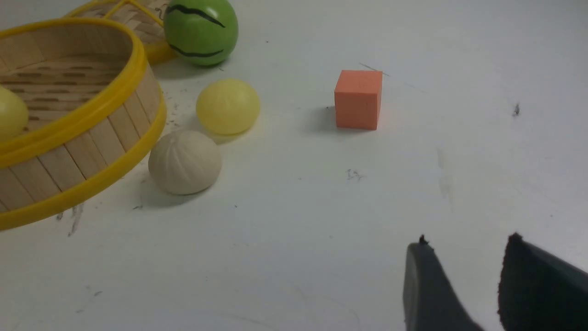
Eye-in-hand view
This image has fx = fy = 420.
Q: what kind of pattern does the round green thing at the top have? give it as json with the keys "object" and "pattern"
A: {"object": "round green thing", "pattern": "dark and light green stripes"}
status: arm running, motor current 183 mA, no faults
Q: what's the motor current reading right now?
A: 183 mA
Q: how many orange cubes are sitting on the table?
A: there's just one orange cube on the table.
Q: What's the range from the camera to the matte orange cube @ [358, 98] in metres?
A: 0.328 m
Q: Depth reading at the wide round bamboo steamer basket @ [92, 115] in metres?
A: 0.297 m
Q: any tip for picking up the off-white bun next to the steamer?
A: grip it gently so it doesn't squash
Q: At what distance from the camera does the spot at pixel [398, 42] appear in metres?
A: 0.451 m
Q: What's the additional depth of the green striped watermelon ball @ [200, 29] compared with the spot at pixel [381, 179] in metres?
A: 0.104 m
